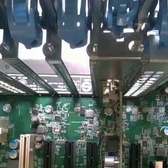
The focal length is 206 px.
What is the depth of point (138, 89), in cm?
15.7
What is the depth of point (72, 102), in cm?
20.3
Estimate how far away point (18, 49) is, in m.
0.10
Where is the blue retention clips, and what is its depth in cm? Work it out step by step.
Position in the image: (76, 18)
Edges: (58, 21), (85, 20)
Size in pixels = √((85 - 58)² + (21 - 20)²) = 27 px
Actual size ≈ 1.1 cm
Depth = focal length · actual size / size in pixels = 206 · 1.1 / 27 = 8.4 cm
